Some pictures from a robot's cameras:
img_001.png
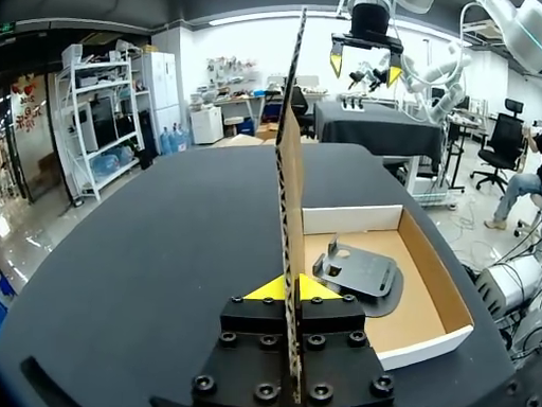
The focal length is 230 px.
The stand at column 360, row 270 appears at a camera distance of 0.2 m.
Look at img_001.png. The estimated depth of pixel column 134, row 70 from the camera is 2.9 m.
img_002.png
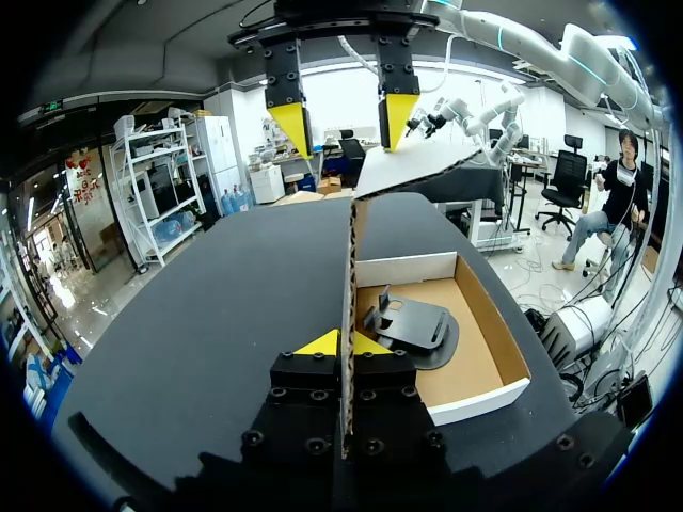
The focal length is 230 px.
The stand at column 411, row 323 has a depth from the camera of 0.2 m.
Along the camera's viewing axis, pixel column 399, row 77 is 0.1 m out.
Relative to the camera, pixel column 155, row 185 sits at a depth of 2.1 m.
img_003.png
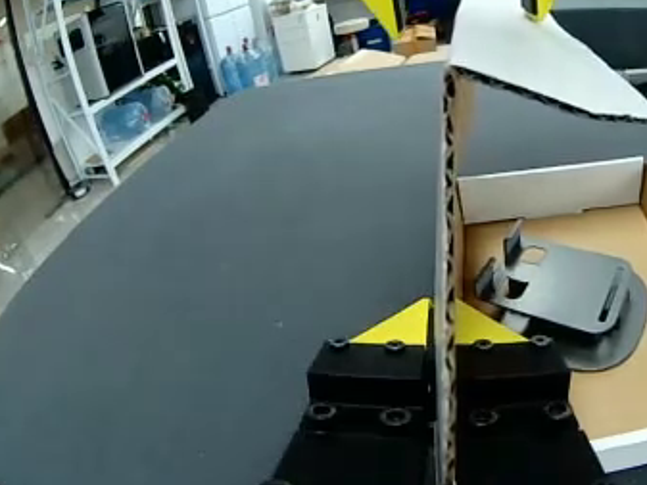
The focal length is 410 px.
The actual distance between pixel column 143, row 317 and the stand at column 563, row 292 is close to 0.3 m.
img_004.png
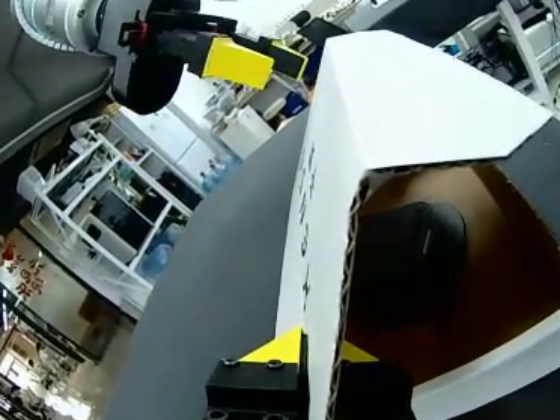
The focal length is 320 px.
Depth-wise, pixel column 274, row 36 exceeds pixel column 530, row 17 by 3.4 m.
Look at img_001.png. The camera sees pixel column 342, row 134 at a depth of 1.1 m.
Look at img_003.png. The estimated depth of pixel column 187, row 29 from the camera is 3.5 m.
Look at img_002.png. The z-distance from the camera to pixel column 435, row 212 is 0.5 m.
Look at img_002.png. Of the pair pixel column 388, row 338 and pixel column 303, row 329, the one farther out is pixel column 303, row 329.
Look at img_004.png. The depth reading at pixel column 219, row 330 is 0.3 m.
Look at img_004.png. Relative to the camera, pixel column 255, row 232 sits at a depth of 0.4 m.
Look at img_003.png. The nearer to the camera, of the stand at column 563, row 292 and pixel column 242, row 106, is the stand at column 563, row 292.
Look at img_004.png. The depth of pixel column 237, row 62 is 0.2 m.
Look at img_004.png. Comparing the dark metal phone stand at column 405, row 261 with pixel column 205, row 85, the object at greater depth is pixel column 205, row 85.
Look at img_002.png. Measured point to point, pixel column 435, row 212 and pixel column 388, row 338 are 0.4 m apart.
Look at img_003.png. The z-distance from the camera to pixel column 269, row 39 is 4.1 m.
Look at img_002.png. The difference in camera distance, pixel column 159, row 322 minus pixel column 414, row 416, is 0.2 m.
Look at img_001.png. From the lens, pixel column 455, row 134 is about 2.5 m away.
